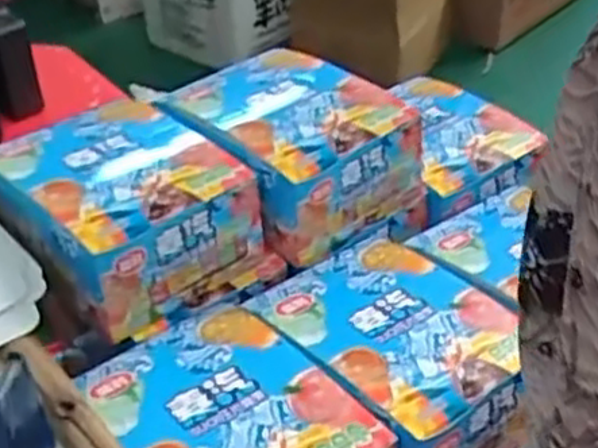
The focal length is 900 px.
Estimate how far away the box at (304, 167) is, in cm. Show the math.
Endpoints: (253, 56), (398, 235)
Real size ≈ 20.9 cm
Size in pixels = sqrt((398 - 253)^2 + (235 - 56)^2) = 230 px
Depth = focal length * real size / size in pixels = 900 * 20.9 / 230 = 81.8 cm
